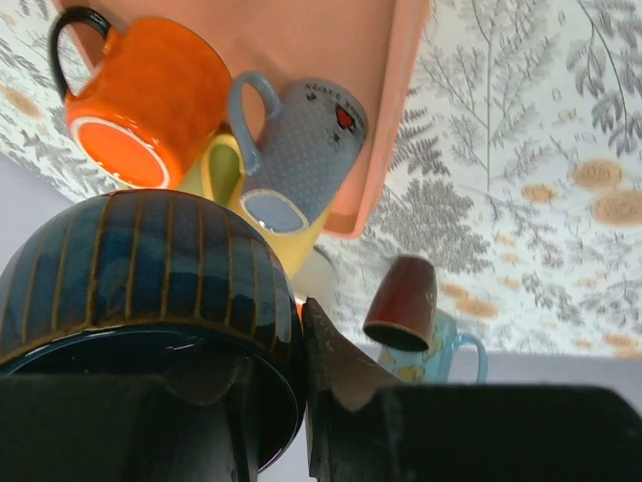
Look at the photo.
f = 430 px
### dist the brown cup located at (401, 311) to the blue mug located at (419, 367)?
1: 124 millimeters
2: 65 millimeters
1

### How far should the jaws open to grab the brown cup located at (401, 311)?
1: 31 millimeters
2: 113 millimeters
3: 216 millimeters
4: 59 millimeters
4

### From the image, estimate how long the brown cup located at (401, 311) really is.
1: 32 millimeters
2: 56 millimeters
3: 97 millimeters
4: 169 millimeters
3

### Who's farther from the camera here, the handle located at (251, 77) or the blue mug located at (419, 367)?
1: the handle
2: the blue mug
2

